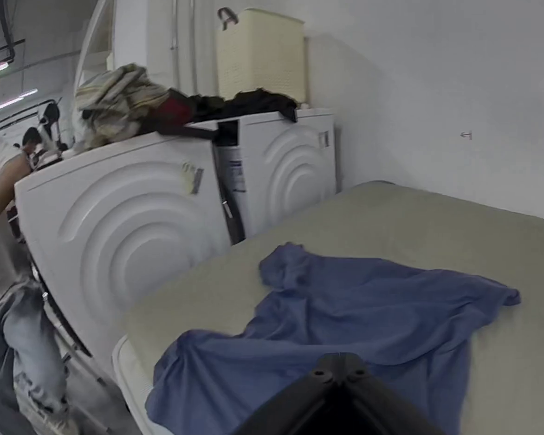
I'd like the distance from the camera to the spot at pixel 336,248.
63.2 centimeters.
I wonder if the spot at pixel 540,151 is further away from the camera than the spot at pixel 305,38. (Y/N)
N.
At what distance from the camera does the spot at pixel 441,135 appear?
93.5 centimeters.
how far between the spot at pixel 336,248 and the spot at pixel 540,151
91.7 centimeters.
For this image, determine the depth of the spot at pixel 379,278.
49.0 centimeters.
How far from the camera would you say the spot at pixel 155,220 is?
67.8 centimeters.
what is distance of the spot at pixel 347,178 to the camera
137.3 centimeters.
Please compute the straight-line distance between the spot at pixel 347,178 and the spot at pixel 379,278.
96.3 centimeters.
